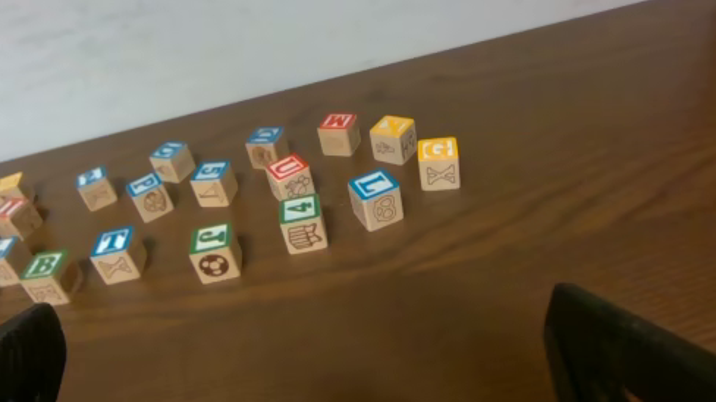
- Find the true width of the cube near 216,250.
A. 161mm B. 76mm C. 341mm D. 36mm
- D
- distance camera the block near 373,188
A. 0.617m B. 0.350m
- B
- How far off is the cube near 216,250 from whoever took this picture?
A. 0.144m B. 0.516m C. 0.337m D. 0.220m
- C
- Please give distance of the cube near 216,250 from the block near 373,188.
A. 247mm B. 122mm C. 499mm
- B
